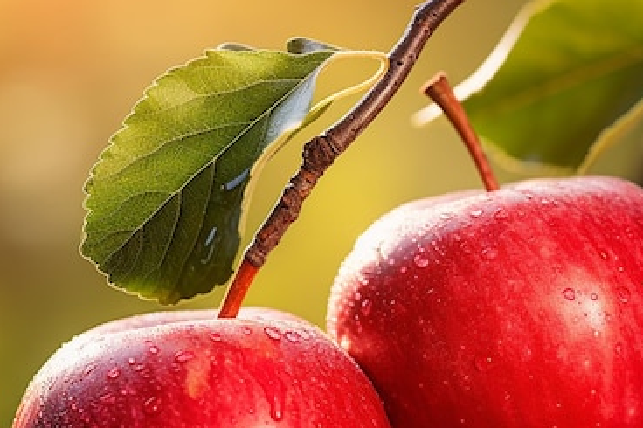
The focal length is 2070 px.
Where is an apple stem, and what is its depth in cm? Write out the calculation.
Pixel: (460, 124)
Edge pixels: (434, 75), (497, 189)
Size in pixels = √((497 - 434)² + (189 - 75)²) = 130 px
True size ≈ 2.6 cm
Depth = focal length · true size / size in pixels = 2070 · 2.6 / 130 = 41.4 cm
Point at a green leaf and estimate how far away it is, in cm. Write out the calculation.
Pixel: (193, 166)
Edge pixels: (112, 282), (294, 41)
Size in pixels = √((294 - 112)² + (282 - 41)²) = 302 px
True size ≈ 5.6 cm
Depth = focal length · true size / size in pixels = 2070 · 5.6 / 302 = 38.4 cm
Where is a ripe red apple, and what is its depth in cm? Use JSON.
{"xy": [533, 360], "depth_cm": 39.0}
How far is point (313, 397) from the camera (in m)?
0.374
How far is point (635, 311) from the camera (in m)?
0.399
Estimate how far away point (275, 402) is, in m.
0.372
